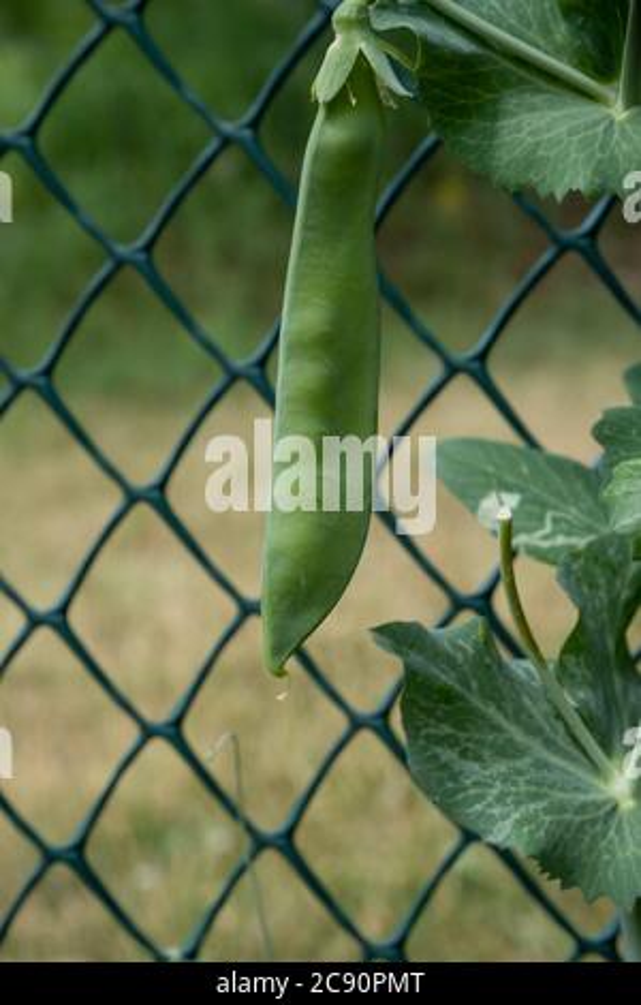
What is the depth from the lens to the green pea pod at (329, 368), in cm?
53.0
